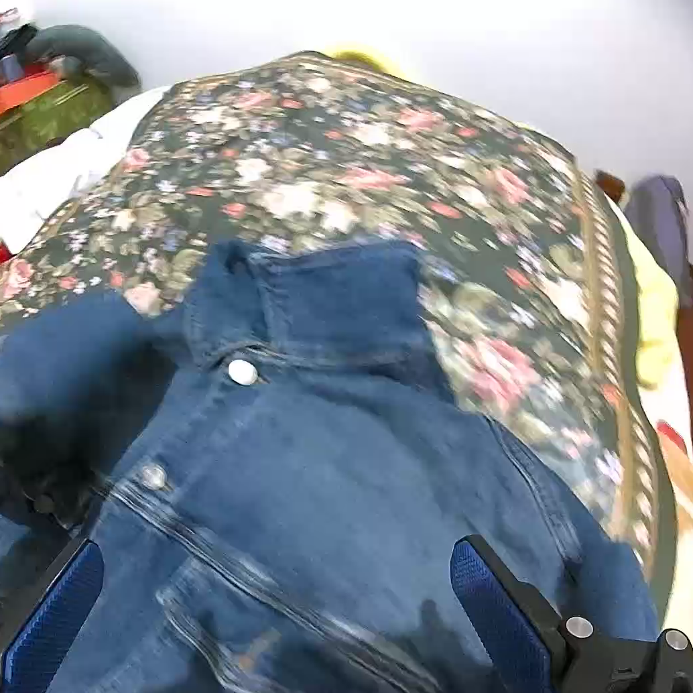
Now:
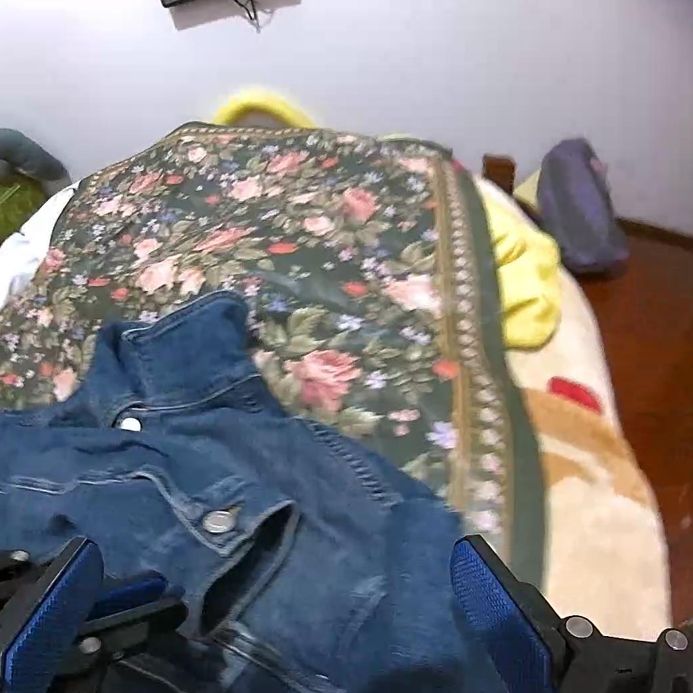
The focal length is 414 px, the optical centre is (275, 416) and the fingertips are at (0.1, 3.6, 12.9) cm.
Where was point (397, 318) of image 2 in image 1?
[557, 324]
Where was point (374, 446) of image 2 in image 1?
[549, 464]
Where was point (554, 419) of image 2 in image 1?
[676, 469]
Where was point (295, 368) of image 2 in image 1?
[466, 351]
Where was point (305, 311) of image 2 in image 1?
[477, 288]
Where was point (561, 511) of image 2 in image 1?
[684, 563]
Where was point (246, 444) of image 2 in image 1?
[418, 430]
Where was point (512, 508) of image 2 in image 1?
[655, 554]
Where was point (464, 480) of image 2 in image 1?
[625, 519]
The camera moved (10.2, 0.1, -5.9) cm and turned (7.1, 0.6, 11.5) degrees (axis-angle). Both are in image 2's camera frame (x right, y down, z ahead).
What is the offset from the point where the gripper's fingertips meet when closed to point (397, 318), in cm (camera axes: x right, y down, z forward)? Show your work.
Match in image 1: (557, 324)
Lens distortion: too large to triangulate
Estimated depth: about 34.3 cm
Right of the camera: about 10.6 cm
Down from the camera: about -8.5 cm
From the fingertips = (right, down, depth) - fingertips = (10.6, -8.5, 34.3) - (0.1, 3.6, 12.9) = (10.5, -12.1, 21.4) cm
Would the fingertips close on that exact spot? no
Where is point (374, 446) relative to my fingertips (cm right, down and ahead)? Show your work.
Match in image 1: (549, 464)
Lens distortion: too large to triangulate
Estimated depth: about 27.1 cm
Right of the camera = (x - centre x) * depth / focal length = (374 - 275) * 27.1 / 414 = 6.5 cm
Down from the camera = (y - centre y) * depth / focal length = (446 - 416) * 27.1 / 414 = 2.0 cm
From the fingertips = (right, down, depth) - fingertips = (6.5, 2.0, 27.1) - (0.1, 3.6, 12.9) = (6.4, -1.6, 14.2) cm
Would the fingertips close on that exact spot? no
